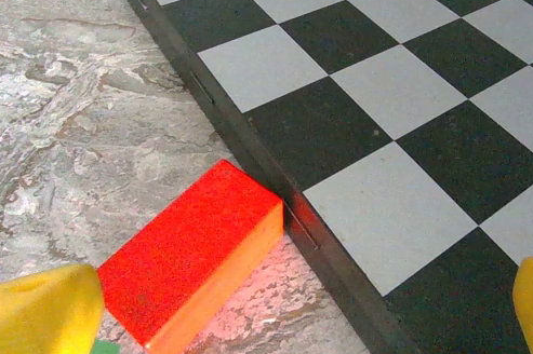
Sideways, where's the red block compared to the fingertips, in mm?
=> left 37mm
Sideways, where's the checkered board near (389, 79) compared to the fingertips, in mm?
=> right 34mm
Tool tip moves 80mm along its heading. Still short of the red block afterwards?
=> no
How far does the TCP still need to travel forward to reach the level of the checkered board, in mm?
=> 95mm
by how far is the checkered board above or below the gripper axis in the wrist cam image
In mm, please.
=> up 14mm
